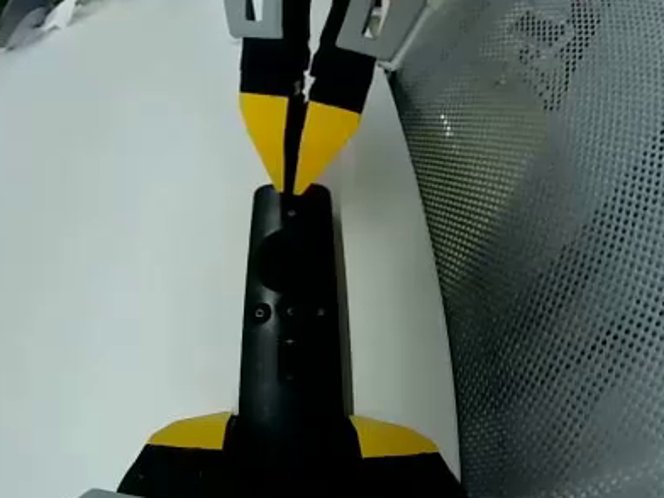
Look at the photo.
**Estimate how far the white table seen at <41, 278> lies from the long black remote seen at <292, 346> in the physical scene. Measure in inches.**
approximately 5.3 in

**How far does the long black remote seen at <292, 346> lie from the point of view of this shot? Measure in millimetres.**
approximately 125 mm

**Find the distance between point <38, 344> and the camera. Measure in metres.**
approximately 0.120 m

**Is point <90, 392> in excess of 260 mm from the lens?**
no

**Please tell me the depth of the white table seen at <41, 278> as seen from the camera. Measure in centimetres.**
approximately 13.8 cm

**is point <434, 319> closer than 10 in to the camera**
yes

